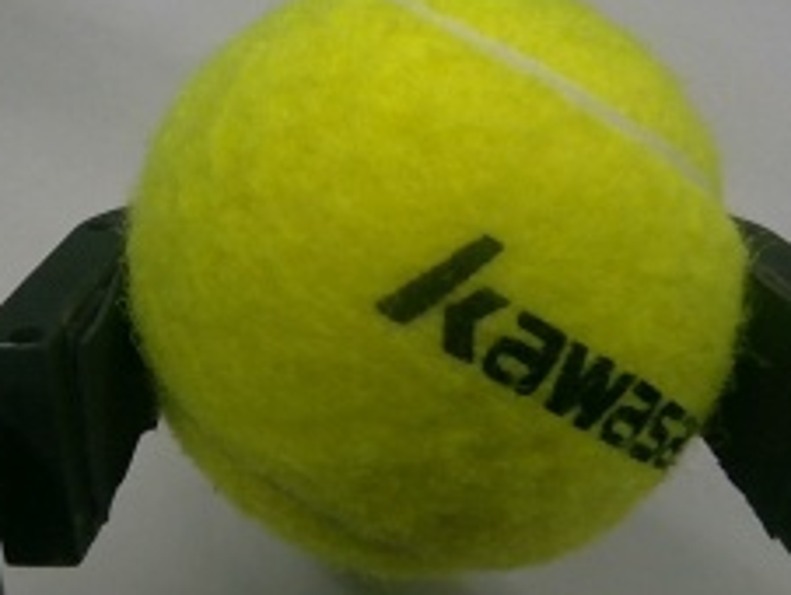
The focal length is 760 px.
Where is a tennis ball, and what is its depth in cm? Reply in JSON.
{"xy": [439, 253], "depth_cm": 5.1}
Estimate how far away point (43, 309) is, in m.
0.070
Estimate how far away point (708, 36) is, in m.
0.268
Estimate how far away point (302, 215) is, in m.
0.054
